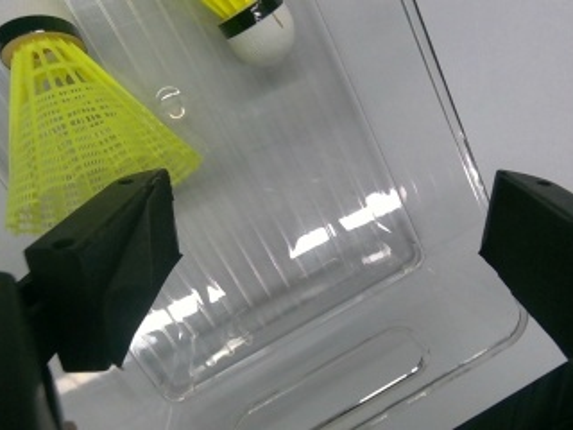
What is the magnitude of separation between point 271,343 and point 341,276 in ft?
0.16

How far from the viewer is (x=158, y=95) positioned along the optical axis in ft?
0.56

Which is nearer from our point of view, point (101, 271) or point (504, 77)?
point (101, 271)

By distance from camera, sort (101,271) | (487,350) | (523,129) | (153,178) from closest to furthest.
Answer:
(101,271), (153,178), (523,129), (487,350)

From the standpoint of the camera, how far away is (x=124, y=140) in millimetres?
125

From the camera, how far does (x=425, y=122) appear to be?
18.9cm

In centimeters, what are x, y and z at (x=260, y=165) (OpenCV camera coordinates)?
(-1.2, -2.3, 18.2)

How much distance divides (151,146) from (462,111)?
5.86 inches

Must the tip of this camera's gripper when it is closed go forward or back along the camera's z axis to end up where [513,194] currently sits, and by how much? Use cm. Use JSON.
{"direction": "back", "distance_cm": 2.0}

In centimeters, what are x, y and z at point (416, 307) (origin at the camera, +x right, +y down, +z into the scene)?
(7.2, 5.1, 21.2)

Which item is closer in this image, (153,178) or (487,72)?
(153,178)

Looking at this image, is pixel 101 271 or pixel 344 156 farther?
pixel 344 156

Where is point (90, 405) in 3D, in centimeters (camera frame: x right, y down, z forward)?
(-9.5, 9.3, 19.6)

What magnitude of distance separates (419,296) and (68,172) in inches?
6.90

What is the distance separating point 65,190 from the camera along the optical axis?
11.7 centimetres

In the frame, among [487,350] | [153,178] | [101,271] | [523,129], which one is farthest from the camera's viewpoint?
[487,350]

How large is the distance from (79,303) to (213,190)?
0.381 ft

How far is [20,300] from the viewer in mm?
63

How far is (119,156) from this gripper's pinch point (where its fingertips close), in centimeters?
6.6

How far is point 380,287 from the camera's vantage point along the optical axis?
0.673 feet

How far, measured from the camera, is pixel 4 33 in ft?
0.43

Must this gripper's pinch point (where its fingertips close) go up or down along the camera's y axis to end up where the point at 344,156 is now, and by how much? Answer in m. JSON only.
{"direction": "up", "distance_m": 0.024}

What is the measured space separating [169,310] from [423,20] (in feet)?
0.60

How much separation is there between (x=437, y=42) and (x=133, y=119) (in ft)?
0.47

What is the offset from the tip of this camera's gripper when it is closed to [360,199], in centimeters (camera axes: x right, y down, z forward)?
(2.5, -0.3, 8.6)

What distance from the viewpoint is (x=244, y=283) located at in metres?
0.19

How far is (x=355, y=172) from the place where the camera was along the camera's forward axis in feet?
0.62
